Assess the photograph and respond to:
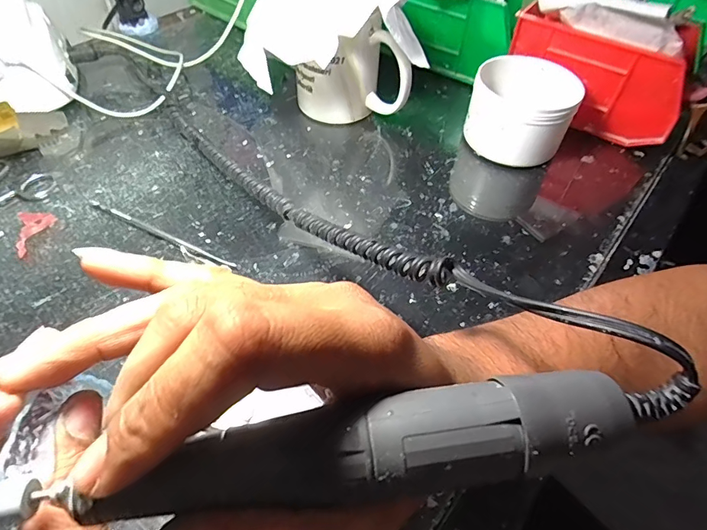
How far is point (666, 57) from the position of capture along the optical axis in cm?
36.3

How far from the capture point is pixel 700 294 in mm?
241

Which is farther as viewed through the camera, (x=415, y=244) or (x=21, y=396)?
(x=415, y=244)

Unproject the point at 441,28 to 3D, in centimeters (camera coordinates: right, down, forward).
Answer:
(9.4, -25.3, 47.2)

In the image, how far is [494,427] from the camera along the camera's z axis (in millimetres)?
115

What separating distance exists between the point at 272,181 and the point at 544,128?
0.23 m

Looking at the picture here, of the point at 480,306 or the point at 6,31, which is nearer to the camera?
the point at 480,306

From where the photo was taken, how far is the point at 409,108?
1.520 ft

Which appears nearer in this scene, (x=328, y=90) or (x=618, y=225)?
(x=618, y=225)

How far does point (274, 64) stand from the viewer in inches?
14.33

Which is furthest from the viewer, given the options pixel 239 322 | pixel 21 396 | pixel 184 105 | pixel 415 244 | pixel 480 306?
pixel 184 105

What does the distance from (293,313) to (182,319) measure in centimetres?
3.2

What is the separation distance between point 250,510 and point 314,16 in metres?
0.36

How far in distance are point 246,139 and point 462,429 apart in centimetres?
36.7

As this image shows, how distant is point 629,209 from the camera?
0.37 metres

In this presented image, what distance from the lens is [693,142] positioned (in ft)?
1.36

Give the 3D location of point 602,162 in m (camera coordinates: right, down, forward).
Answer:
(0.235, -0.097, 0.413)

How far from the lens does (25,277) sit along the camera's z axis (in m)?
0.31

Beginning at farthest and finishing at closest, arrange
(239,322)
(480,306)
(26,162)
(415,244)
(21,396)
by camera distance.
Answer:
1. (26,162)
2. (415,244)
3. (480,306)
4. (21,396)
5. (239,322)

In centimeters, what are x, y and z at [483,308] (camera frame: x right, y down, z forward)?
(9.1, 3.0, 30.8)

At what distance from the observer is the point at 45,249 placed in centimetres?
32.8

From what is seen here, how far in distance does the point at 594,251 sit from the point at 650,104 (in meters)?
0.16

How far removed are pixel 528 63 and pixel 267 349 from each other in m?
0.41
